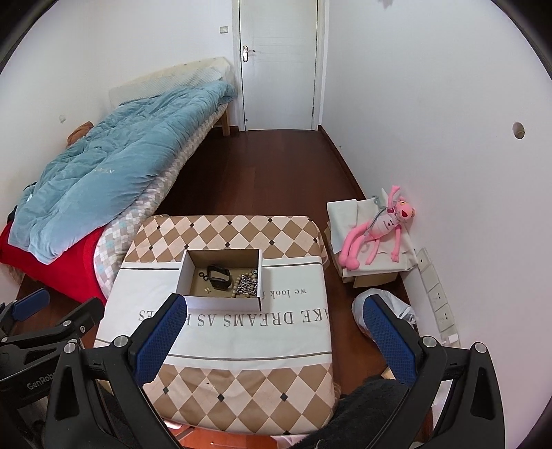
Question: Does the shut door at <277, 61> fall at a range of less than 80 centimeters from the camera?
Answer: No

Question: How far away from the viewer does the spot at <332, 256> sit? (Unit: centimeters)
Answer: Approx. 100.3 centimeters

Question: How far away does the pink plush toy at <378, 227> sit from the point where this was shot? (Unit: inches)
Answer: Approx. 34.5 inches

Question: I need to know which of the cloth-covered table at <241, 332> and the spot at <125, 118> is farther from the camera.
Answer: The spot at <125, 118>

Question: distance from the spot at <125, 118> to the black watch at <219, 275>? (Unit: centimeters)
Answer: Approx. 195.7 centimeters

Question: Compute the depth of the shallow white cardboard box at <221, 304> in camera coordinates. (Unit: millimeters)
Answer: Approx. 415 millimeters

